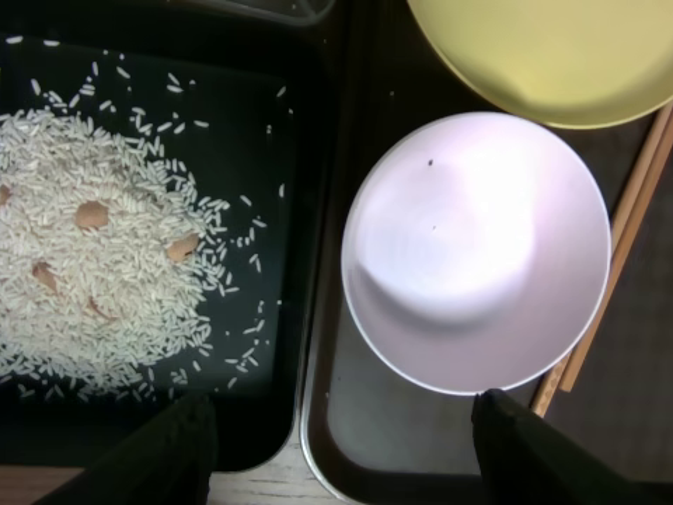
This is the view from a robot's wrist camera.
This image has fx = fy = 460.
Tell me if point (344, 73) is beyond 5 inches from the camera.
Yes

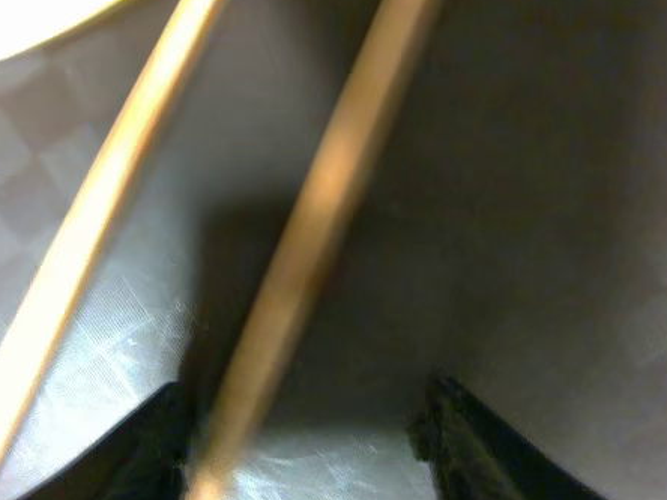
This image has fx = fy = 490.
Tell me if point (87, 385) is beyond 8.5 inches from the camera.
No

